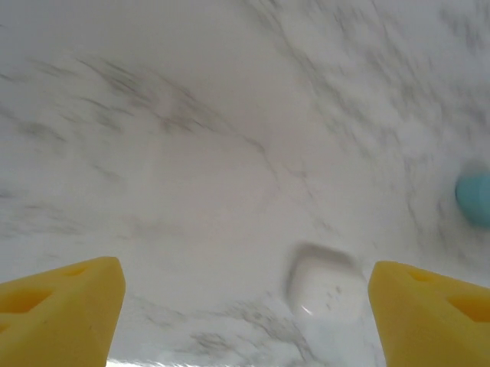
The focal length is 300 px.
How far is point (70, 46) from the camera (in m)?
0.183
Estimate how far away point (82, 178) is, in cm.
18.1
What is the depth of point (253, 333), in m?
0.210
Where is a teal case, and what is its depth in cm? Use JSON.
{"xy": [475, 199], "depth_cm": 26.0}
